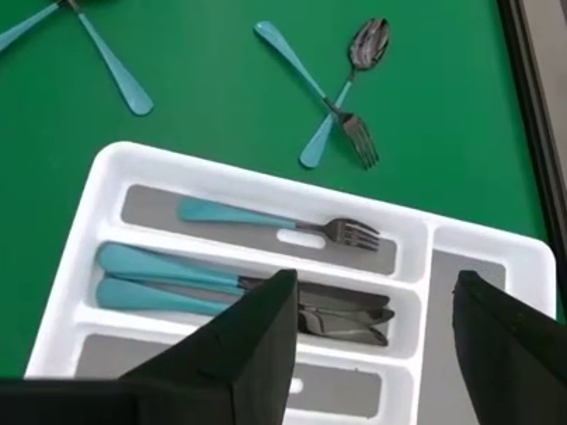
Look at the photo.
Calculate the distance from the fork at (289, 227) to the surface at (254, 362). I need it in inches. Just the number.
12.3
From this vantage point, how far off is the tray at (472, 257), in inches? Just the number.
16.0
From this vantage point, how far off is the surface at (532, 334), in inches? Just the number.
2.7
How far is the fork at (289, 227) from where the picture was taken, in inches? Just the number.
14.9
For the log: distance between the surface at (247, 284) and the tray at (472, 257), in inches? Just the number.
8.2
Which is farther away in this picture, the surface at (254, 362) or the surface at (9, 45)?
surface at (9, 45)
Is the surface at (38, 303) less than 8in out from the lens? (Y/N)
N
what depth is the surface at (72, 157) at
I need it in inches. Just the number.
14.5
